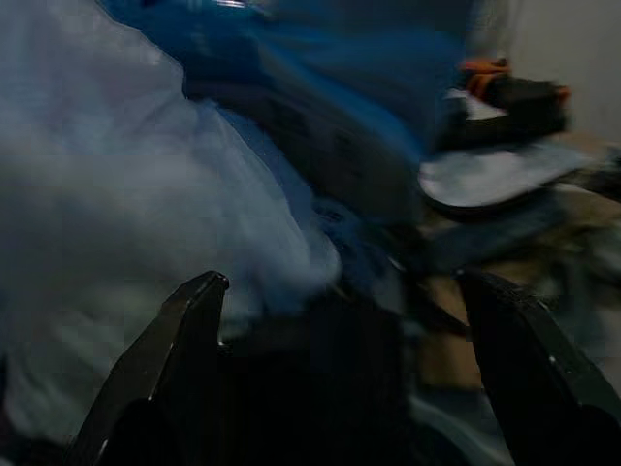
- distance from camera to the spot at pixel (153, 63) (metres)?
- approx. 0.130 m
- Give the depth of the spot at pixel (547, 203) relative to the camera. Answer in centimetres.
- approx. 25.9 cm
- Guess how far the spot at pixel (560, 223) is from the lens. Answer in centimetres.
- approx. 25.0 cm
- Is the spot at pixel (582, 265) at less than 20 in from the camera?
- yes
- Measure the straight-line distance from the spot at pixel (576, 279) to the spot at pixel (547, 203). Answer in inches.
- approx. 2.0 in
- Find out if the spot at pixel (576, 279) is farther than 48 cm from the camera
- no
